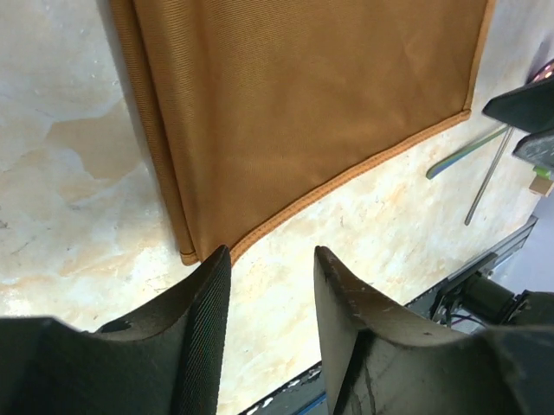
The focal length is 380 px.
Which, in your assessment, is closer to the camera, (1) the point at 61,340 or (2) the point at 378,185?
(1) the point at 61,340

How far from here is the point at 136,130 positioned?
13.8cm

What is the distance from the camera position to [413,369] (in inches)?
1.83

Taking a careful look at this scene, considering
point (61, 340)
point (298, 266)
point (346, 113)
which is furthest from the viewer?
point (298, 266)

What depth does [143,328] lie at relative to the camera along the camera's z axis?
7.1cm

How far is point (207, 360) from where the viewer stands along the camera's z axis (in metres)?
0.08

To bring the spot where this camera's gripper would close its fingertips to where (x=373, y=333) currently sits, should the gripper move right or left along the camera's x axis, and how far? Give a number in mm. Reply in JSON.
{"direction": "right", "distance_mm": 19}

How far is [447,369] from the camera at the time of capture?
0.04 metres

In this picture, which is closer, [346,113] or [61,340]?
[61,340]

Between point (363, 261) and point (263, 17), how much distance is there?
9.02 inches

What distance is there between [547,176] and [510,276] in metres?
0.35

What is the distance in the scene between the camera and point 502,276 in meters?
0.83

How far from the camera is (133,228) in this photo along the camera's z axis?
0.513 ft

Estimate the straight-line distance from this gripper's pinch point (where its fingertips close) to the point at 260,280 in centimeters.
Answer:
9.1

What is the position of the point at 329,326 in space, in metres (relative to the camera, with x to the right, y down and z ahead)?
(0.013, 0.031, 0.096)

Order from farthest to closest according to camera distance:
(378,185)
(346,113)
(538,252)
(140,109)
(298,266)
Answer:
(538,252)
(378,185)
(298,266)
(346,113)
(140,109)

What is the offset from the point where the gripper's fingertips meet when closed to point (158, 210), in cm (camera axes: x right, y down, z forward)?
(-4.9, -1.8, 1.2)

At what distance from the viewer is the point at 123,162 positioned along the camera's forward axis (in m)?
0.14

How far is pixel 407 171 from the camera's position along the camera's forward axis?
0.30m

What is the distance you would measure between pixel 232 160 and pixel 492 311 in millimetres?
534

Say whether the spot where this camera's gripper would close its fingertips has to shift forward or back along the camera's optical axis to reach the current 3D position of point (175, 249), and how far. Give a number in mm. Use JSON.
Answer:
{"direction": "forward", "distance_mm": 28}

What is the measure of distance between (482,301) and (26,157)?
0.61m

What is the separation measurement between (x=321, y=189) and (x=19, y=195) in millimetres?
152

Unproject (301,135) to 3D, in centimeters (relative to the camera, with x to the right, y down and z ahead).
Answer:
(1.3, -3.7, 19.3)

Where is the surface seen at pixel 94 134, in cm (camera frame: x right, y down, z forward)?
(-6.3, -2.5, 12.8)

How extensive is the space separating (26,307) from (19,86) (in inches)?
3.30

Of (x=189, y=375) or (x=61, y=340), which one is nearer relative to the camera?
(x=61, y=340)
